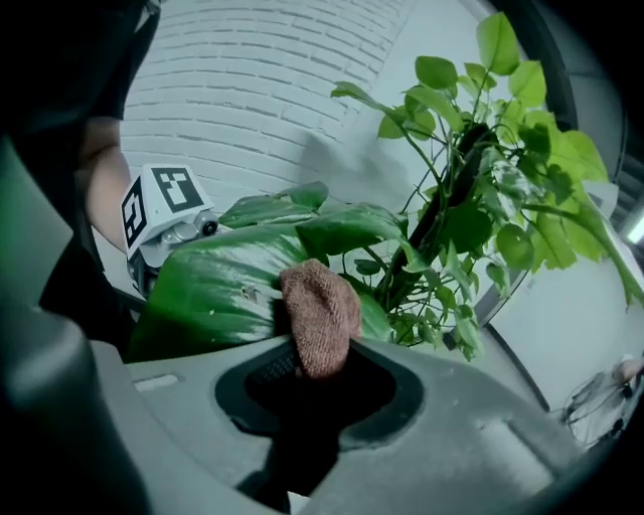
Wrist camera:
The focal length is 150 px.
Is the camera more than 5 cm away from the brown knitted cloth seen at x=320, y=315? yes
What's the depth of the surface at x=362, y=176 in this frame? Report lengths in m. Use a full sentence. From the viewpoint of this photo, the surface at x=362, y=176 is 0.522 m away.
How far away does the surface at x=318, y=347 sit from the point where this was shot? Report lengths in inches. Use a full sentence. From the viewpoint of this photo, the surface at x=318, y=347 is 3.1 in away.
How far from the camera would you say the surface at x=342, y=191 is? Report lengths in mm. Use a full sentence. The estimated depth of the surface at x=342, y=191 from the camera is 545 mm.
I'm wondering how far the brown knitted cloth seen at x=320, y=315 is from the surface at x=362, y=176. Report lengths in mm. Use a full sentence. From the surface at x=362, y=176 to the brown knitted cloth seen at x=320, y=315 it is 567 mm.
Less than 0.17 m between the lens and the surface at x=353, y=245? yes
